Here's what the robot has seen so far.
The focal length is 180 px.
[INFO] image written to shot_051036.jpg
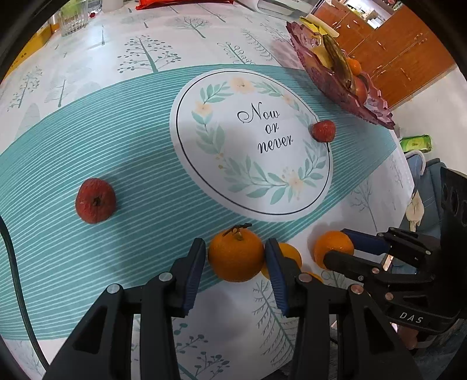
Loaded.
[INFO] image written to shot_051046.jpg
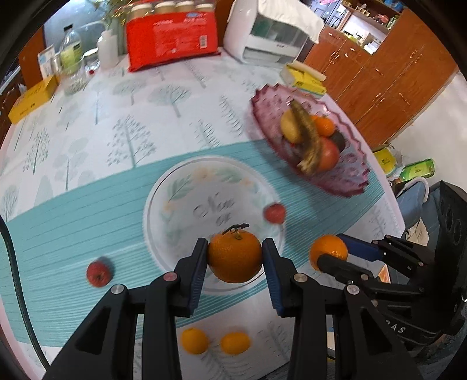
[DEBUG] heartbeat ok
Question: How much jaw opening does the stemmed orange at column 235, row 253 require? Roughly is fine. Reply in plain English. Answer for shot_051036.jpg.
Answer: The stemmed orange at column 235, row 253 has a width of 0.04 m.

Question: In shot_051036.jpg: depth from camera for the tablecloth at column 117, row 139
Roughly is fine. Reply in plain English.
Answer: The tablecloth at column 117, row 139 appears at a camera distance of 0.13 m.

